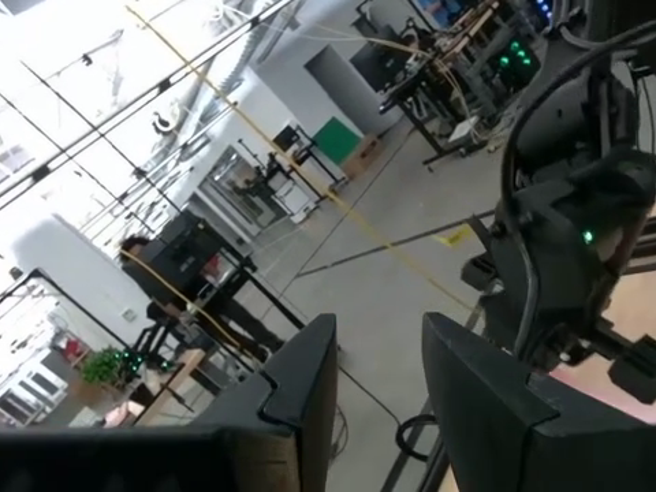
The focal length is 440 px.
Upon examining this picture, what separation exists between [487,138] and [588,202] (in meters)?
4.410

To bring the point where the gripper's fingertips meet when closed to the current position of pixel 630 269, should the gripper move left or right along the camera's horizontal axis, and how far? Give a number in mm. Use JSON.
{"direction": "right", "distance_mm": 469}

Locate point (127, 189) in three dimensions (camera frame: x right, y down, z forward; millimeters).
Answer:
(-1893, -536, 4205)

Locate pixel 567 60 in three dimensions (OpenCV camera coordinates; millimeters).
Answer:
(191, -148, 348)

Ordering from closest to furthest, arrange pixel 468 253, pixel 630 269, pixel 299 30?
pixel 630 269 < pixel 468 253 < pixel 299 30

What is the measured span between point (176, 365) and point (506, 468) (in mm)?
2960

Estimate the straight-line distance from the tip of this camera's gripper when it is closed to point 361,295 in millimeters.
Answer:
3703

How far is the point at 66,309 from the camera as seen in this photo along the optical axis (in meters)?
3.527

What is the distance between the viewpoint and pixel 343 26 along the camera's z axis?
17.651 feet

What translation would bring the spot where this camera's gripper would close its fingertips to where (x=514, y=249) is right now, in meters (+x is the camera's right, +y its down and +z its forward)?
(0.107, -0.018, 0.169)

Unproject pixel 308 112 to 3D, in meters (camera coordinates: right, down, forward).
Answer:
(-0.249, -1.684, 5.616)

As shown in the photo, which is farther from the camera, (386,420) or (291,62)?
(291,62)

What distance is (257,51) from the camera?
5.494 metres

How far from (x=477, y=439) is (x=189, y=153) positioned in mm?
5276

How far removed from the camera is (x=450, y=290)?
2815 mm

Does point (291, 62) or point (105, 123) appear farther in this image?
point (291, 62)

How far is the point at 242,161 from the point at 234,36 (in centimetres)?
139.8

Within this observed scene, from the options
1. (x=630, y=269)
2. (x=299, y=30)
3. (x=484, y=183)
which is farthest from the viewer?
(x=299, y=30)

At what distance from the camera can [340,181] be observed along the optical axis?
574.8 cm

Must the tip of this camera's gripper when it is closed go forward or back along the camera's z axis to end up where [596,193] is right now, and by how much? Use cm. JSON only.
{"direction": "forward", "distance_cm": 17.3}

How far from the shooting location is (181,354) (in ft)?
9.585

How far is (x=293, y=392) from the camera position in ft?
0.215

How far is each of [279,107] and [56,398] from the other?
3989mm

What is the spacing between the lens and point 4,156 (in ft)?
11.959

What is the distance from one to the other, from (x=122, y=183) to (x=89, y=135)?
1.650 feet

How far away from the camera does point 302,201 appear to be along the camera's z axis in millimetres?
5530

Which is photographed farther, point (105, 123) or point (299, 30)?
point (299, 30)
